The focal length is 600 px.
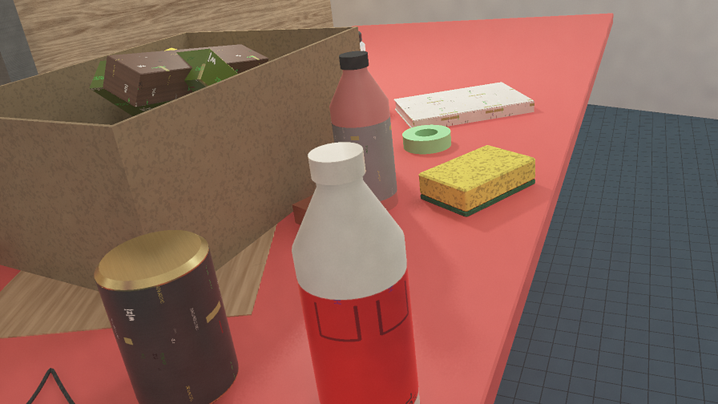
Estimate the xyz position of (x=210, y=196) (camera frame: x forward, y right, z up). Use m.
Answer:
(0.567, -0.140, 0.005)

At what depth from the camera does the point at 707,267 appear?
1.744 meters

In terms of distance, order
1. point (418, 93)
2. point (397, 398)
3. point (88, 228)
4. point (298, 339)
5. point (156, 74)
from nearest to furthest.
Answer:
1. point (397, 398)
2. point (298, 339)
3. point (88, 228)
4. point (156, 74)
5. point (418, 93)

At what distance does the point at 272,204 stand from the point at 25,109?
321 millimetres

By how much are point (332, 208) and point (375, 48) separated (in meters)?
1.264

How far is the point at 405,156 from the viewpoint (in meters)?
0.810

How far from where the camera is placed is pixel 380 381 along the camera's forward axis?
1.150 ft

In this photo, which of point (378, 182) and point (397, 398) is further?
point (378, 182)

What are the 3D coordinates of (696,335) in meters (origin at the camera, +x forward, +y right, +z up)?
(1.488, 0.837, -0.331)

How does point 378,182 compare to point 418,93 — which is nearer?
point 378,182

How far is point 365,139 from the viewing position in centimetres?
62.3

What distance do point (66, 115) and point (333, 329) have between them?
57.3 centimetres

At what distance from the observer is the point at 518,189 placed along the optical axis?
66.8 centimetres

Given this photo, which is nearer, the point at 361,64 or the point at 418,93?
the point at 361,64

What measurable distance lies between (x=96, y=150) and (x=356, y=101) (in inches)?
9.95

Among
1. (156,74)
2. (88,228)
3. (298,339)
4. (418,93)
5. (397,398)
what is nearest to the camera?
(397,398)

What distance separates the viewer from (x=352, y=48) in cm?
76.6

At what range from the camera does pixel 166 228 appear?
0.523 meters

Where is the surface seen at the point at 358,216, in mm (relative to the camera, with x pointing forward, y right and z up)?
(321, 0, -8)

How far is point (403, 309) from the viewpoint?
346 millimetres

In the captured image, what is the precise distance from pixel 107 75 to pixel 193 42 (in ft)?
1.071

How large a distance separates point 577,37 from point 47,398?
4.217ft

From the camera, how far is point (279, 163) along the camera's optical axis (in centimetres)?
65.6
